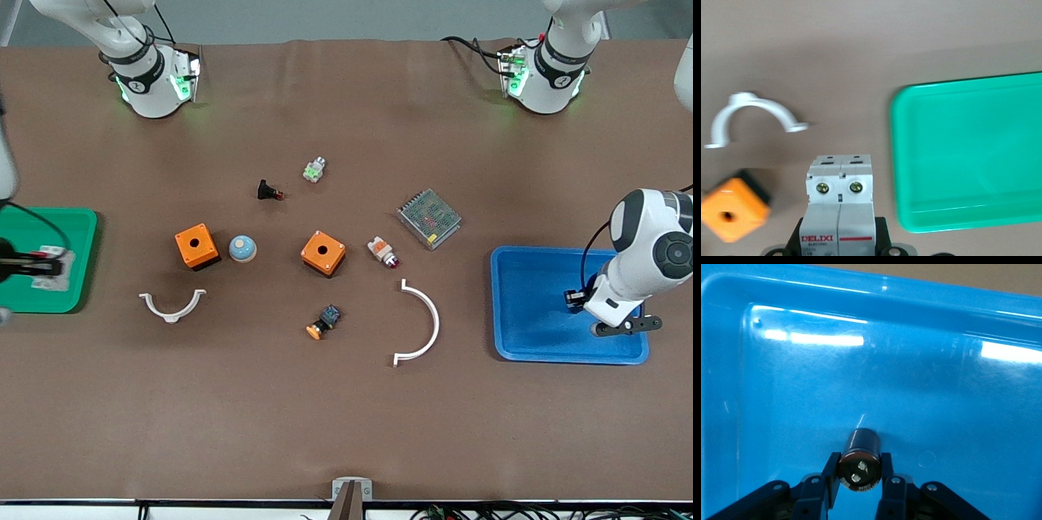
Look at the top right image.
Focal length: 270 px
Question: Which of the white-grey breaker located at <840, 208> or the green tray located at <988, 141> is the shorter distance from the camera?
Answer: The white-grey breaker.

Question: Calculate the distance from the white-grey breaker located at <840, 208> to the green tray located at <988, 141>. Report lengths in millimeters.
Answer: About 365 millimeters, straight-line.

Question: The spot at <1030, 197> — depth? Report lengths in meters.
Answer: Looks like 0.486 meters.

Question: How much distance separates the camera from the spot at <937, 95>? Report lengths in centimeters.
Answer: It's about 40.6 centimeters away.

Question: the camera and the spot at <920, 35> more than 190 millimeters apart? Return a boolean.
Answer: True

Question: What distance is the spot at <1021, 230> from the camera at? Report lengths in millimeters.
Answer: I'd estimate 517 millimeters.

